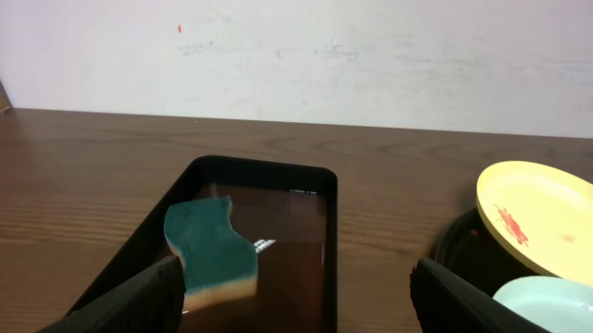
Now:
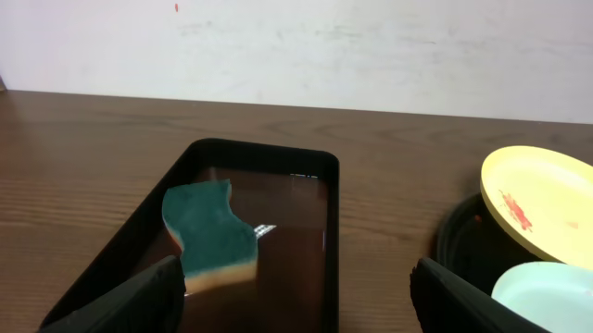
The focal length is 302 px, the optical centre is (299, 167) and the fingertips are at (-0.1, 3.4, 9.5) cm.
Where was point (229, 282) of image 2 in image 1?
[229, 298]
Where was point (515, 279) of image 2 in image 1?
[513, 293]
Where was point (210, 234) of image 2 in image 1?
[211, 250]
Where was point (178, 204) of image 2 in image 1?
[179, 221]
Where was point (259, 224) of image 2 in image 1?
[259, 239]
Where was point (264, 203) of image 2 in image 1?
[264, 219]
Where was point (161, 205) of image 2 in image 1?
[163, 222]
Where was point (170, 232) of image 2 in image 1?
[172, 249]
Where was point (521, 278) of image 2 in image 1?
[518, 292]
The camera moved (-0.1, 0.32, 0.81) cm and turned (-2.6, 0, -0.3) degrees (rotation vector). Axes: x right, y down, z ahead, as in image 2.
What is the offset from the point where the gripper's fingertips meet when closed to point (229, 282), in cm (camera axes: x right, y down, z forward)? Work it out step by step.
Same point in image 1: (229, 298)
Lens distortion: small
Corrected for the turn = (229, 298) rotated by (2.6, 0, 0.3) degrees = (230, 282)
Parallax in x = 230 - 229 = 1 px, too small to triangulate
Depth ≈ 25.7 cm
Right of the camera = (x - centre x) * depth / focal length = (229 - 299) * 25.7 / 302 = -6.0 cm
Down from the camera = (y - centre y) * depth / focal length = (282 - 167) * 25.7 / 302 = 9.8 cm
Offset = (right, down, depth) - fingertips = (-6.0, 9.8, 25.7) - (-0.1, 3.4, 9.5) = (-5.9, 6.4, 16.2) cm
Would the fingertips close on that exact spot? no
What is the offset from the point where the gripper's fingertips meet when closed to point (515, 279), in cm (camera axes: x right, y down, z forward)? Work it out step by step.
Same point in image 1: (513, 293)
Lens distortion: small
Corrected for the turn = (513, 293) rotated by (2.6, 0, 0.3) degrees = (509, 278)
Parallax in x = 509 - 515 = -6 px, too small to triangulate
Depth ≈ 26.2 cm
Right of the camera ≈ 19.0 cm
Down from the camera ≈ 9.9 cm
Offset = (right, down, depth) - fingertips = (19.0, 9.9, 26.2) - (-0.1, 3.4, 9.5) = (19.1, 6.5, 16.7) cm
Would the fingertips close on that exact spot? no
